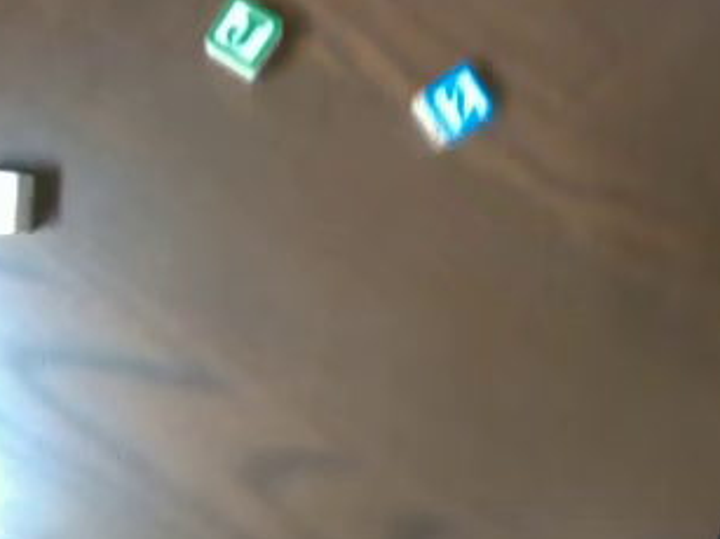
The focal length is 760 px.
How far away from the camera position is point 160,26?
1.327 feet

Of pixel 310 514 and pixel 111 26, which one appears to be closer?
pixel 111 26

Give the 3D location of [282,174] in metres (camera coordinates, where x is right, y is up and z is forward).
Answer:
(-0.043, 0.052, 0.418)

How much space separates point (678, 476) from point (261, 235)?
11.35 inches

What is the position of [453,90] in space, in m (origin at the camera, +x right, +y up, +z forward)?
(0.049, 0.093, 0.399)

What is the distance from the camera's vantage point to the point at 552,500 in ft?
1.48

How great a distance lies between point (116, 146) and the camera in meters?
0.40

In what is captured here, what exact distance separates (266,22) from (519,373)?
240 millimetres

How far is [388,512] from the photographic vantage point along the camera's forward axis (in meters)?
0.44

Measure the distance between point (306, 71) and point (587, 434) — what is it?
10.44 inches

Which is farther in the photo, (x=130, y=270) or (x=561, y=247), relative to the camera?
(x=561, y=247)

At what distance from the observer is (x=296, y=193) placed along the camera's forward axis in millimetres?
420

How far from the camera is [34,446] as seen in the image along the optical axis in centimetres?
40.6

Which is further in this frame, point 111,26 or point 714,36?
point 714,36

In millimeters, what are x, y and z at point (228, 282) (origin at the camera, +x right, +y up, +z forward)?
(-72, -7, 417)

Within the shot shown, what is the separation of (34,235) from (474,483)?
11.15 inches

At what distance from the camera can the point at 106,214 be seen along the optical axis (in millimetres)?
406

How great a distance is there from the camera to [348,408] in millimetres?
430

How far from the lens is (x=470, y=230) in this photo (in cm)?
43.5

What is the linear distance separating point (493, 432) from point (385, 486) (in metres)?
0.07

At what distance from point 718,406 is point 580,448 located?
90 millimetres
